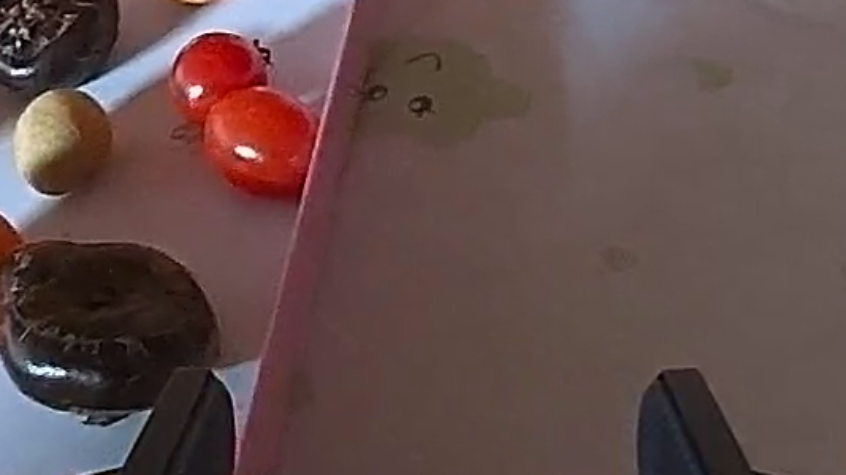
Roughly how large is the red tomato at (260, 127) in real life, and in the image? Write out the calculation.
Physical size ≈ 2.5 cm
Edges: (246, 191), (270, 89)
Apparent size = √((270 - 246)² + (191 - 89)²) = 105 px
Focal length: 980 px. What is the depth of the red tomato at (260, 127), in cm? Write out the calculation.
Depth = focal length · physical size / apparent size = 980 · 2.5 / 105 = 23.3 cm
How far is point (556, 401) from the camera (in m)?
0.204
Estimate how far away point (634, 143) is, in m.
0.256
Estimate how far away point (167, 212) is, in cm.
24.4
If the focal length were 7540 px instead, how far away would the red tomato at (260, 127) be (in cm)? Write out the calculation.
Depth = focal length · physical size / apparent size = 7540 · 2.5 / 105 = 179.5 cm
